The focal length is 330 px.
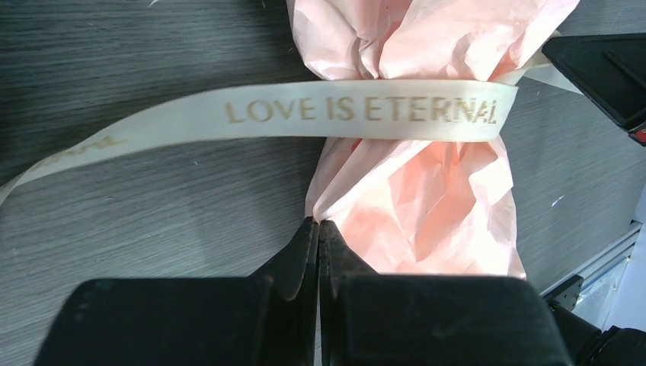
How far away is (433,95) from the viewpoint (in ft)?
0.453

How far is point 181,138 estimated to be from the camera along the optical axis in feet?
0.510

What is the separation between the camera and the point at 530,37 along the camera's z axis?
0.495 feet

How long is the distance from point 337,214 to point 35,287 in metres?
0.145

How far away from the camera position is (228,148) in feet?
0.578

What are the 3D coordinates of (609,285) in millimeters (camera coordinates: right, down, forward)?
(551, 195, 625)

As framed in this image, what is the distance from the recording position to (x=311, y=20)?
13.0 cm

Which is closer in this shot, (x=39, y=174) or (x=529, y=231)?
(x=39, y=174)

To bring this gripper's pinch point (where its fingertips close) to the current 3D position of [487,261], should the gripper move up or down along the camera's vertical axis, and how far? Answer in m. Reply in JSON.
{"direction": "down", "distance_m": 0.026}

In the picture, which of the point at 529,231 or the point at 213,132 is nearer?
the point at 213,132

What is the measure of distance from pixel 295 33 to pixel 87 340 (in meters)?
0.127

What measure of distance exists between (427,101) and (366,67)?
0.030 metres

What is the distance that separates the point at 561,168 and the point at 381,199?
0.316m

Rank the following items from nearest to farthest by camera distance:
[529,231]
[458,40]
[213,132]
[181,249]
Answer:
[458,40]
[213,132]
[181,249]
[529,231]

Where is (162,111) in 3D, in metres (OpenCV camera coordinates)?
(-0.071, -0.032, 0.145)

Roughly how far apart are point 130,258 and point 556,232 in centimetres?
48.2

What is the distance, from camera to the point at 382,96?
5.47 inches

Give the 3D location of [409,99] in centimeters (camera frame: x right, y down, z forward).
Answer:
(3.7, -3.6, 13.9)

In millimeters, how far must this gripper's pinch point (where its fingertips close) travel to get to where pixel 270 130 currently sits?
49

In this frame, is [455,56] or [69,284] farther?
[69,284]

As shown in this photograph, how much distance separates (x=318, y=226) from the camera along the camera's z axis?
0.431 feet

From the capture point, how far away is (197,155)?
0.556 feet

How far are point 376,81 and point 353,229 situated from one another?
0.077 metres

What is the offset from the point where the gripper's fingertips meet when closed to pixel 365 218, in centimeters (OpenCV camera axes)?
(2.6, 0.0, 2.8)

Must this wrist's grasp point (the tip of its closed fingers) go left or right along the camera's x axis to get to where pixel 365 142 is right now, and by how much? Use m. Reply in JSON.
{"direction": "right", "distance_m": 0.023}

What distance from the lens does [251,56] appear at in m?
0.166

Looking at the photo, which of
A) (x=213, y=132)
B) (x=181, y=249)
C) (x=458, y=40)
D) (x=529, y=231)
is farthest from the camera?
(x=529, y=231)
